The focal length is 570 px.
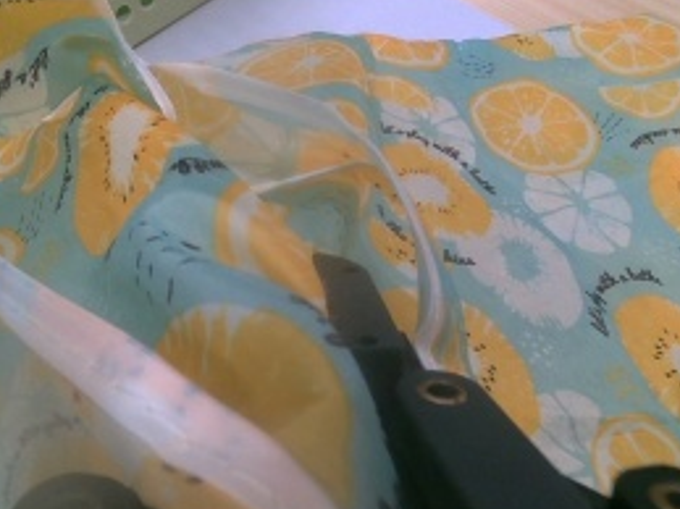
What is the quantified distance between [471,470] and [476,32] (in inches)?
10.98

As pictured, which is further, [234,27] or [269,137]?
[234,27]

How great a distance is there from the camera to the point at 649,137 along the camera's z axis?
25.5cm

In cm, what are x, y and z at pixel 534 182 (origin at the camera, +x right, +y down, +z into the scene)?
(7.9, -3.0, 25.0)

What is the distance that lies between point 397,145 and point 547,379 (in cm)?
11.1

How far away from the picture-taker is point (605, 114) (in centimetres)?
26.3

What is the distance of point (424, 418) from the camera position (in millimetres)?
68

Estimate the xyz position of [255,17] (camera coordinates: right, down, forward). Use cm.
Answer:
(-4.6, -12.9, 30.9)

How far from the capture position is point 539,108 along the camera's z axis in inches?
10.45

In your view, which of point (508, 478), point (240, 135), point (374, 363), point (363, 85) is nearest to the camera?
point (508, 478)

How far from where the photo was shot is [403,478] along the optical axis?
0.071 meters

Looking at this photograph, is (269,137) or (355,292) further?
(269,137)

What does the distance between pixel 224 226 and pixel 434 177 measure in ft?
0.516

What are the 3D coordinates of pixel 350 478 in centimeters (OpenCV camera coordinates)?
(0.1, 2.8, 7.1)

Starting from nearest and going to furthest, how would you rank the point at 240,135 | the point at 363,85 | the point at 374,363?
the point at 374,363, the point at 240,135, the point at 363,85

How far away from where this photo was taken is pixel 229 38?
30.2cm

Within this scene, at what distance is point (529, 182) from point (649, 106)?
6.2cm

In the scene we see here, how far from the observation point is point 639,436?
0.200 meters

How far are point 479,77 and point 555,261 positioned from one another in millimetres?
96

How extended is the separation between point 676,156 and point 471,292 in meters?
0.103

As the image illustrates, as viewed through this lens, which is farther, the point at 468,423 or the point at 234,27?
the point at 234,27

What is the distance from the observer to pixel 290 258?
0.329 feet

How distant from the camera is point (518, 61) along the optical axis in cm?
27.8
